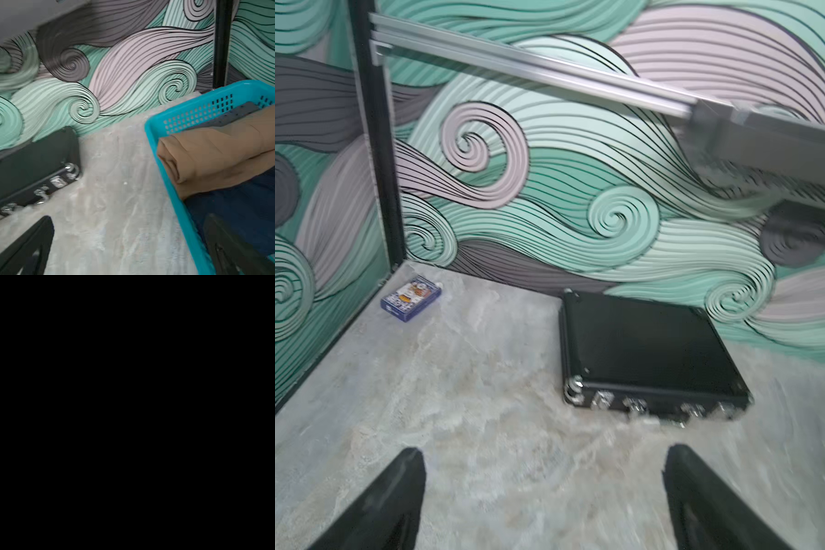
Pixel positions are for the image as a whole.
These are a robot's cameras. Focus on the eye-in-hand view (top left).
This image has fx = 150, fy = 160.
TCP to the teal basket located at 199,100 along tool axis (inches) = 12.0
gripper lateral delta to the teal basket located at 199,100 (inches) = 7.0 to the right
